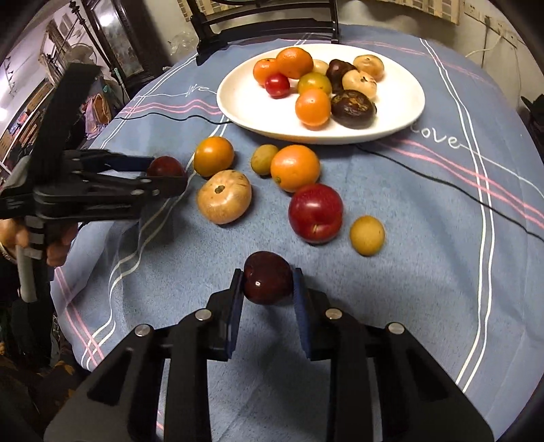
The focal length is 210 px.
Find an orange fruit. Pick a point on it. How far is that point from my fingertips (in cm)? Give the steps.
Where the fingertips would meet: at (271, 279), depth ≈ 12.9 cm
Orange fruit: at (295, 166), depth ≈ 14.9 cm
Forward = object depth - fingertip depth = 14.9 - 12.9 = 2.0 cm
Right of the fingertips ≈ 1.8 cm
Down from the fingertips ≈ -7.7 cm
Straight-line distance = sqrt(forward^2 + right^2 + down^2) = sqrt(2.0^2 + 1.8^2 + (-7.7)^2) = 8.2 cm
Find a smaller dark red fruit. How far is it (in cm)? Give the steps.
Position in the image: (269, 275)
Opposite edges: (244, 277), (292, 277)
Span in the image = 292 - 244 = 48 px
True span ≈ 2.6 cm
Distance = focal length * true span / span in the image = 210 * 2.6 / 48 = 11.4 cm
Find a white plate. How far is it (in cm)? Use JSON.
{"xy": [242, 100], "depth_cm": 23.4}
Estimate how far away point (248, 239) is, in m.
0.163
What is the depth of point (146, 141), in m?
0.267
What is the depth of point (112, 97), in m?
1.256
